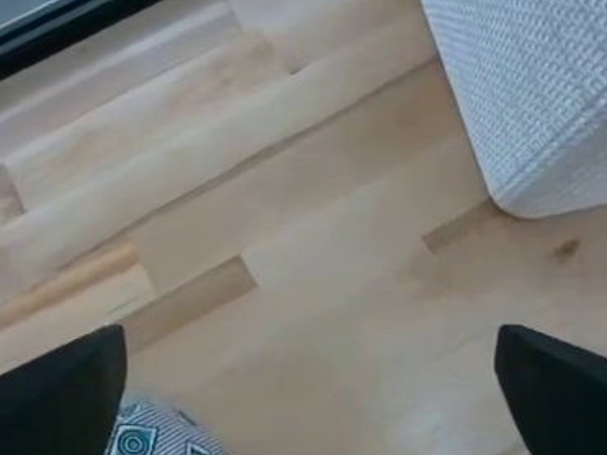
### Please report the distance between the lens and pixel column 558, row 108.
Around 22.3 centimeters.

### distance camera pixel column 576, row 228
Around 31.4 centimeters.

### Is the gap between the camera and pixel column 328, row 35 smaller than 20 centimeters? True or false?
false

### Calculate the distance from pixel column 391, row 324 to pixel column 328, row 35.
Roughly 19.2 centimeters.

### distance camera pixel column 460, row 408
Roughly 28.3 centimeters.

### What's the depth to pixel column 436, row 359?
29.1 centimeters or so.

